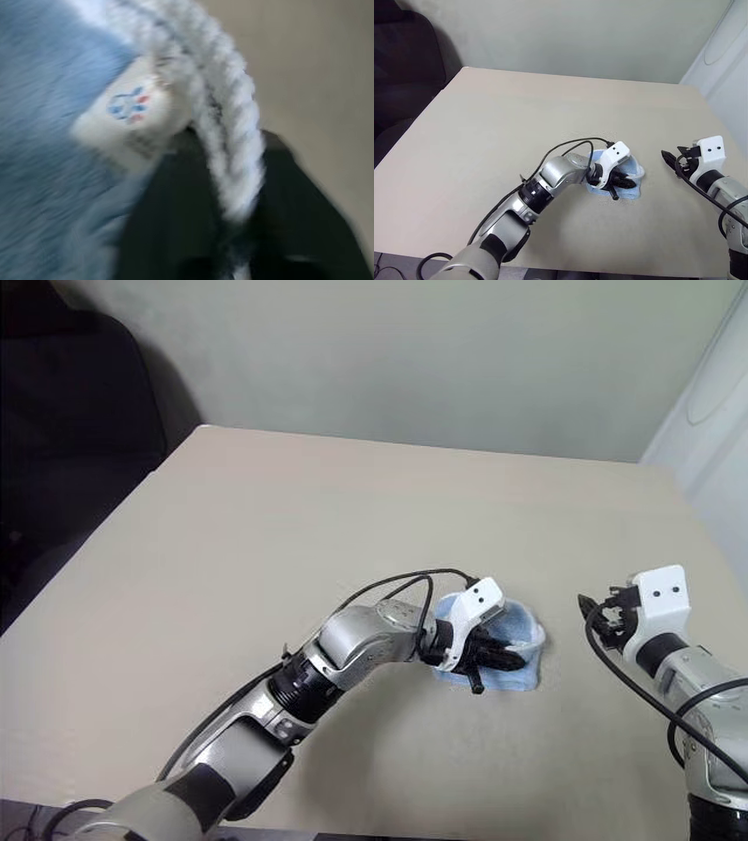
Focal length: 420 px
Estimate the distance from the camera to the small label located at x=126, y=118. Use cm. Tell me briefly. I'd estimate 10.6 cm.
Estimate the distance from the camera to the spot at x=105, y=86. Use cm. Tell me briefly. I'd estimate 10.8 cm.
Estimate the distance from the camera to the spot at x=83, y=146. Use cm. Tell me briefly. I'd estimate 10.5 cm.
Estimate the distance from the camera to the spot at x=168, y=7. Use cm. Tell me briefly. I'd estimate 10.1 cm.
Estimate the distance from the camera to the spot at x=241, y=185. Use cm. Tell me briefly. I'd estimate 7.1 cm.
Estimate the distance from the camera to the spot at x=235, y=261. Use cm. Tell me briefly. I'd estimate 6.9 cm.
Distance from the spot at x=83, y=146 to the small label located at x=126, y=118, in cm? Tell me briefly. Around 1.3 cm.
